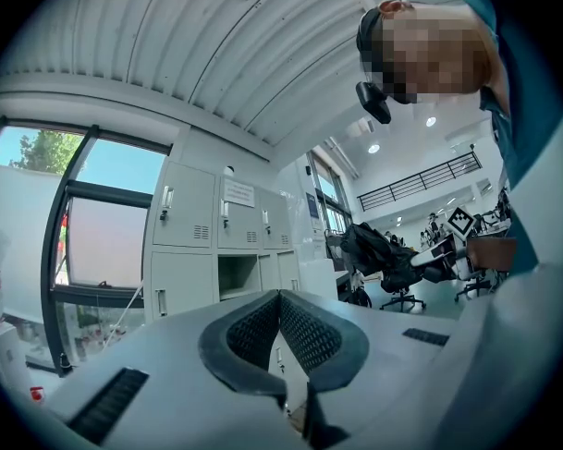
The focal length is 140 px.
**What's the camera's distance to point (x=299, y=99) in feet? A rough figure will do. Answer in JSON.**
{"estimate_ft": 5}

**What distance separates point (x=242, y=291) from point (x=373, y=144) in feet? A rough figure will do. Answer in JSON.**
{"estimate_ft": 29}

**Which of point (x=373, y=144) or point (x=290, y=167) is the shorter distance from the camera? Answer in JSON.**
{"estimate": "point (x=290, y=167)"}

**I'd like the distance from the camera to point (x=360, y=191). [feet] A rough figure will do. Answer in JSON.**
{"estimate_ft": 25}

**Estimate the camera's range to point (x=238, y=97). [feet] A rough figure will do. Answer in JSON.**
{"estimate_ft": 5}

**Tell me the distance between the camera and point (x=298, y=165). [feet] A rough figure will do. Answer in JSON.**
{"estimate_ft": 11}

